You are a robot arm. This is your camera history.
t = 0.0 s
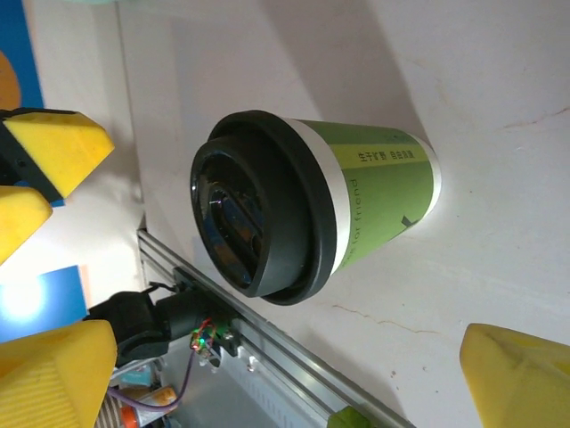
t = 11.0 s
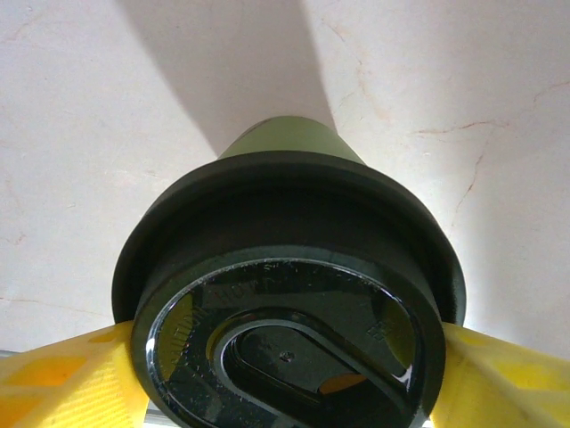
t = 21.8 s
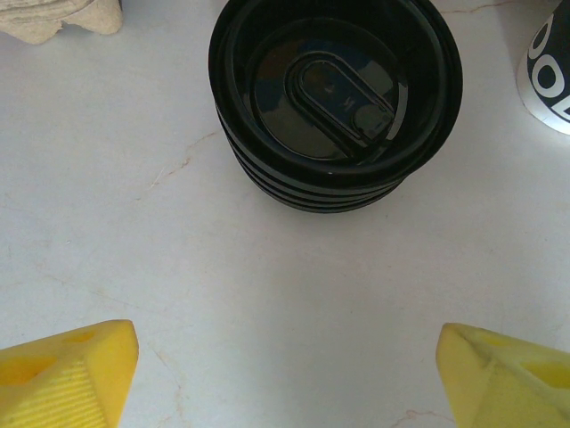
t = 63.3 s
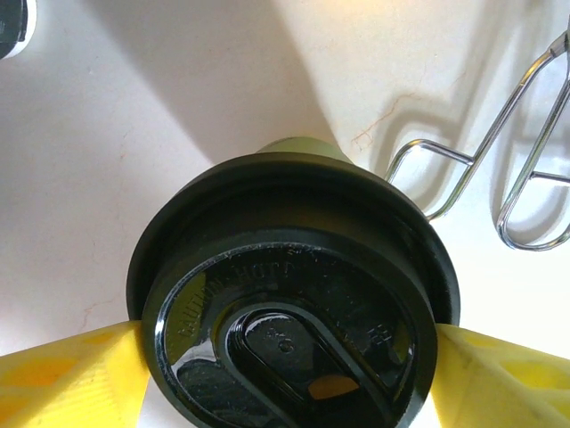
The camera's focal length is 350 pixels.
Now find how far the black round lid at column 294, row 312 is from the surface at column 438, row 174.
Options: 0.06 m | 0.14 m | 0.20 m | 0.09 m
0.14 m
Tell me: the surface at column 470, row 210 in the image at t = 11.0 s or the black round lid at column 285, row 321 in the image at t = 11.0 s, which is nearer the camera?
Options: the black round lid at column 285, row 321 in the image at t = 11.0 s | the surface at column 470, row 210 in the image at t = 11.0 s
the black round lid at column 285, row 321 in the image at t = 11.0 s
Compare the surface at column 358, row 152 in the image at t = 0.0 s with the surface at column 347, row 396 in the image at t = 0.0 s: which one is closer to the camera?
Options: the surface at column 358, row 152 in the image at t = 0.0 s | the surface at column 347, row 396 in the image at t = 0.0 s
the surface at column 358, row 152 in the image at t = 0.0 s
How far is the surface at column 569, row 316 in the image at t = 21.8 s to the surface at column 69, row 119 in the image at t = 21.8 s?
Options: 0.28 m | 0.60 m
0.28 m
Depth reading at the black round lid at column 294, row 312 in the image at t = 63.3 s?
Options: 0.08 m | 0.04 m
0.08 m
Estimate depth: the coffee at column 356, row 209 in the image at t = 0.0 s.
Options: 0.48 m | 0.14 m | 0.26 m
0.14 m
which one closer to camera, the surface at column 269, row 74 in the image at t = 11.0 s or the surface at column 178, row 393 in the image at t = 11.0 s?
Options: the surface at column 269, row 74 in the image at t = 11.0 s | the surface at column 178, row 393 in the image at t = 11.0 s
the surface at column 178, row 393 in the image at t = 11.0 s
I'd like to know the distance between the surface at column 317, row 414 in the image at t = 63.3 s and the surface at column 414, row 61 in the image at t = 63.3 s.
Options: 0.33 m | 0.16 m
0.16 m
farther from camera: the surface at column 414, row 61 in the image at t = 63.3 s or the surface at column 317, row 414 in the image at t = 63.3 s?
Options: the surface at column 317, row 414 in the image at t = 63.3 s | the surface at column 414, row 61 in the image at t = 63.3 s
the surface at column 414, row 61 in the image at t = 63.3 s
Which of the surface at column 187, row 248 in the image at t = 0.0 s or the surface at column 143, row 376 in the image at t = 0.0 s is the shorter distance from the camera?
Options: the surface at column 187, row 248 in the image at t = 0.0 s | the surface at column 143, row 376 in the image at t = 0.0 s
the surface at column 187, row 248 in the image at t = 0.0 s
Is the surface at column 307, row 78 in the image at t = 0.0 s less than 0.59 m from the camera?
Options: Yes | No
Yes
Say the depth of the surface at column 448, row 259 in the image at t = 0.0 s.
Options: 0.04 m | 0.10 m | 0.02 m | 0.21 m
0.21 m
